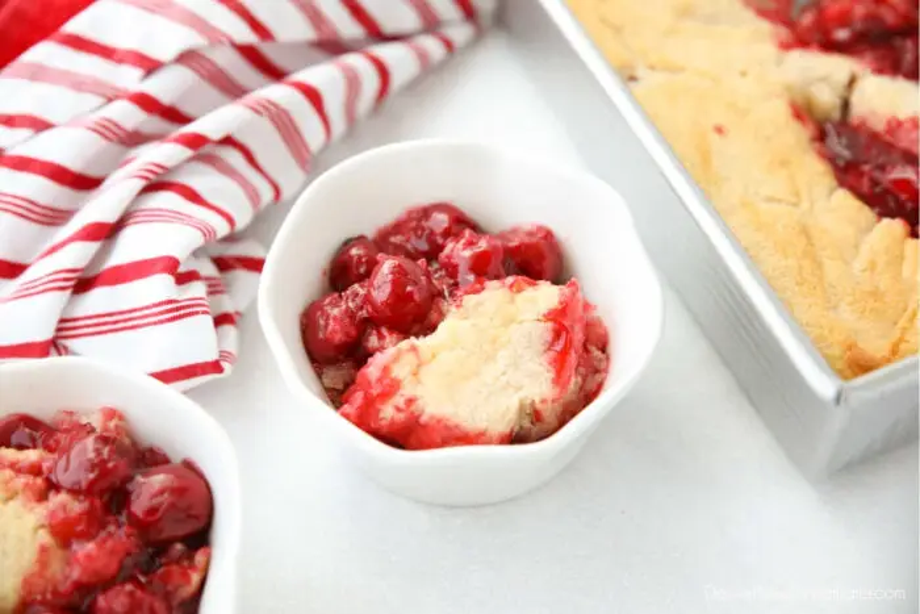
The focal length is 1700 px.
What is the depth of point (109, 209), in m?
0.523
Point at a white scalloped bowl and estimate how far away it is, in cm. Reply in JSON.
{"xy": [496, 208], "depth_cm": 52.4}
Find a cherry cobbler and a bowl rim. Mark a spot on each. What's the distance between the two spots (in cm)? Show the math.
Cherry cobbler: pixel (454, 334), depth ≈ 47.3 cm
Bowl rim: pixel (479, 450), depth ≈ 45.0 cm
Offset across the image ≈ 3.1 cm
Depth offset = 47.3 − 45.0 = 2.3 cm
Straight-line distance = √(offset across the image² + depth offset²) = √(3.1² + 2.3²) = 3.9 cm
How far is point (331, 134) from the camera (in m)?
0.573
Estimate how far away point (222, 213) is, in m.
0.535
